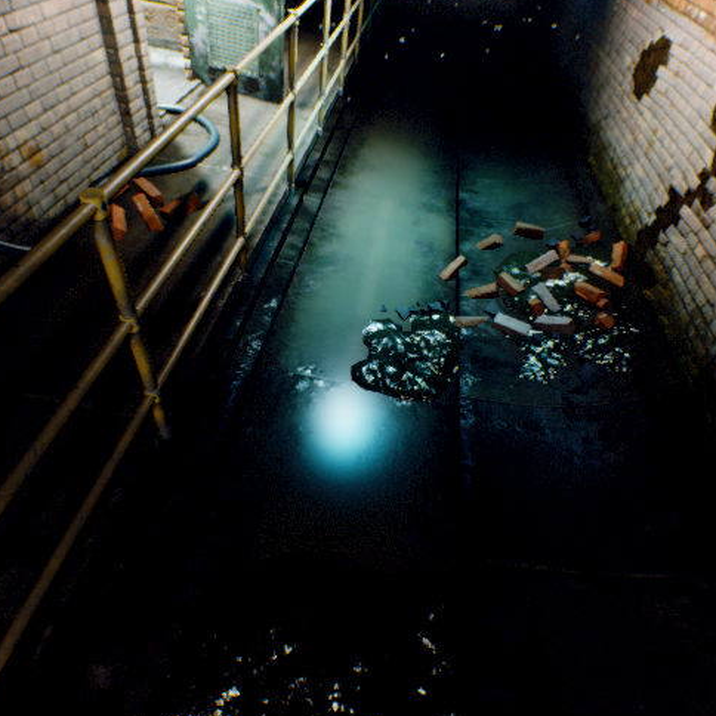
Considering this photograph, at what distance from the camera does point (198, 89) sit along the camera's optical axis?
5096 millimetres

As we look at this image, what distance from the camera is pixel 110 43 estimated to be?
3354 millimetres

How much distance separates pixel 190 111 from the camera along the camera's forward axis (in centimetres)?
191

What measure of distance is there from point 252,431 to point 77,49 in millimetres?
2884

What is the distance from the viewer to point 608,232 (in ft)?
15.3

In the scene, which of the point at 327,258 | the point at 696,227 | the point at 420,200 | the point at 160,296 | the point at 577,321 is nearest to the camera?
the point at 160,296

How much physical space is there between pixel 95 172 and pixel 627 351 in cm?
440

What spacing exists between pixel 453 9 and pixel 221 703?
39.5ft

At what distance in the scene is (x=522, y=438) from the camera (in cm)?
357

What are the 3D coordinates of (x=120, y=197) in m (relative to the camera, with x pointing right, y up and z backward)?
(-1.80, 1.23, -3.55)

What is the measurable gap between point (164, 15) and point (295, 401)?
460 centimetres

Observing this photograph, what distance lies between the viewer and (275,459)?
3395mm

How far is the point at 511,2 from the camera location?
31.1 feet

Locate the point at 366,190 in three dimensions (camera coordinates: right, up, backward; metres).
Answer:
(0.10, 2.19, -6.03)

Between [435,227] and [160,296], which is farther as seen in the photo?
[435,227]

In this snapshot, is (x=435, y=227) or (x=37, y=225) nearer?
(x=37, y=225)

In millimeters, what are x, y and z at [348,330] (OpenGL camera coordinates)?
(-88, 261, -4317)

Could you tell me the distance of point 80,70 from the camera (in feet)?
10.5

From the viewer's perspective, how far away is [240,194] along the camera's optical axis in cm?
274

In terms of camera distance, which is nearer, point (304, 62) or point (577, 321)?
point (577, 321)

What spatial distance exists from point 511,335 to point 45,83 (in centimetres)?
392

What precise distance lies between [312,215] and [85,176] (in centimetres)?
236

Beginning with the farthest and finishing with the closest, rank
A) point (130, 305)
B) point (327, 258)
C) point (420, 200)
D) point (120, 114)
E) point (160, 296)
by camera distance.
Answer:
point (420, 200) → point (327, 258) → point (120, 114) → point (160, 296) → point (130, 305)
